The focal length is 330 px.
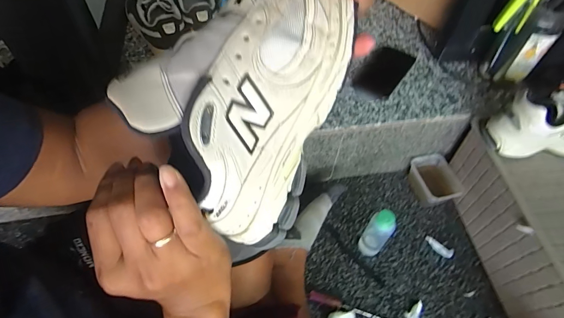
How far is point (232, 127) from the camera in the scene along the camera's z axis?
198 mm

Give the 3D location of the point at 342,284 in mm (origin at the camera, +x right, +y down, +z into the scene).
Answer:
(116, 239, 632)

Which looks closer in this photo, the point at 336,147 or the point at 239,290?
the point at 239,290

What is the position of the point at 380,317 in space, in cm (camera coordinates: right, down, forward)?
(17.8, 28.6, 60.1)

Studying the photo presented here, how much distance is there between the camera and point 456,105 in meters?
0.669

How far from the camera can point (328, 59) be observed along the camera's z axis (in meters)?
0.212

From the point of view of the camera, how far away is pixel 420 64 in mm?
743

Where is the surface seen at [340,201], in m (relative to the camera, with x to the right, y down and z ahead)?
(0.127, 0.094, 0.728)

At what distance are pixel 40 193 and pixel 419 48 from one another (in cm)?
77.3

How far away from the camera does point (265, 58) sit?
0.204 metres

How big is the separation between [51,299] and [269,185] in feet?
0.871

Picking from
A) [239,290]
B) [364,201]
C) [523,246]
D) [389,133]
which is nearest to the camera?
[239,290]

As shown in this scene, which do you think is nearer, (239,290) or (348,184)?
(239,290)

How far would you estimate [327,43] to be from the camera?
209 mm

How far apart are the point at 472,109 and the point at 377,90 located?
18.9 centimetres

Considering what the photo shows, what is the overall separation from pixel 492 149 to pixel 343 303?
38.7 centimetres

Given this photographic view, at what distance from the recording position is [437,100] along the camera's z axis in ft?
2.220

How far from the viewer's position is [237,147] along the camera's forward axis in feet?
0.662

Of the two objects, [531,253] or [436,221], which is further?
[436,221]

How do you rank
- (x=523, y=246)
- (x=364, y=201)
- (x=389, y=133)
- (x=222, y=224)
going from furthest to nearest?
(x=364, y=201), (x=389, y=133), (x=523, y=246), (x=222, y=224)

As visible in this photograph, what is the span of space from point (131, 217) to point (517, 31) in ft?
2.429

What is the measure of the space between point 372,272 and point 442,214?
0.699ft

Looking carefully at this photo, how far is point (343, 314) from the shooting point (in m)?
0.586
